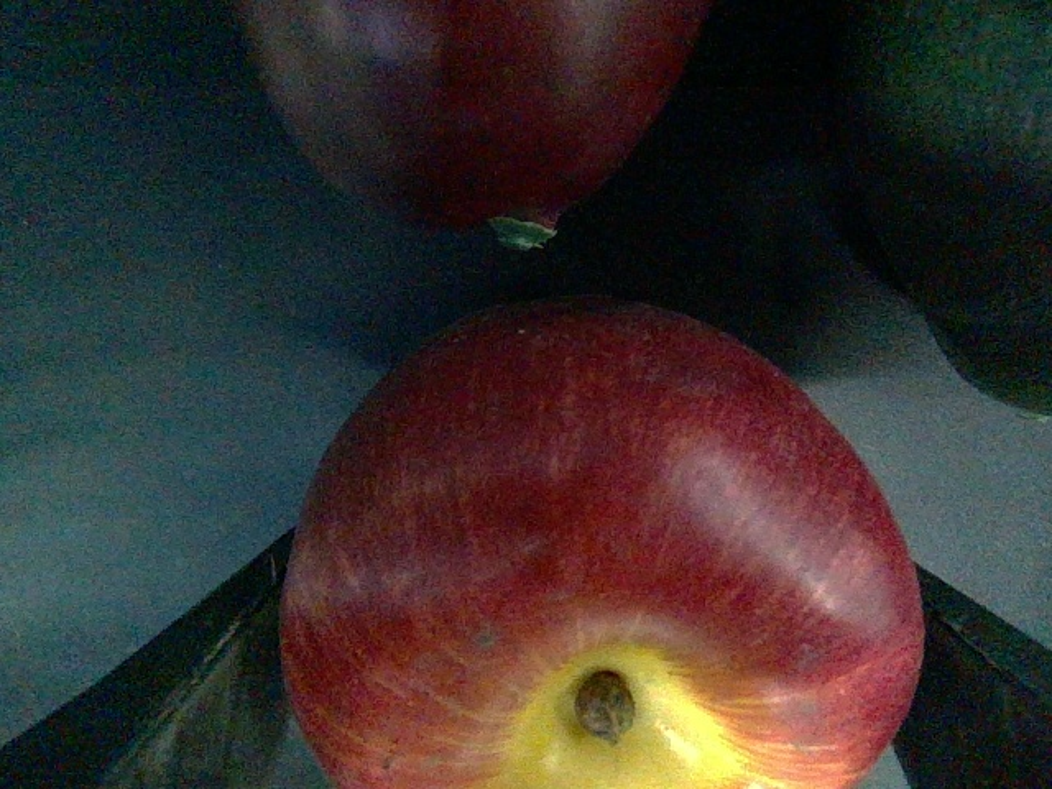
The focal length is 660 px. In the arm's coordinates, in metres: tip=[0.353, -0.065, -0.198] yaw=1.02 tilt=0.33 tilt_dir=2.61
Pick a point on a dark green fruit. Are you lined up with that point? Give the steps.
Dark green fruit: pixel (970, 181)
Spot straight below the gripper: (577, 549)
Offset right in the picture: about 0.042 m
Offset up in the picture: about 0.053 m
Picture right, in the arm's axes = (cos(yaw), sin(yaw)) = (cos(1.02), sin(1.02)) = (0.523, 0.852)
Picture up, in the arm's axes = (-sin(yaw), cos(yaw)) = (-0.852, 0.523)
Move = offset right * picture right + offset up * picture up = 0.042 * (0.523, 0.852) + 0.053 * (-0.852, 0.523) = (-0.023, 0.064) m
New position = tip + move = (0.353, -0.065) + (-0.023, 0.064) = (0.330, -0.001) m
Length of the move = sqrt((-0.023)^2 + 0.064^2) = 0.068 m
Lined up (within 0.02 m)? 0.068 >= 0.02, so no
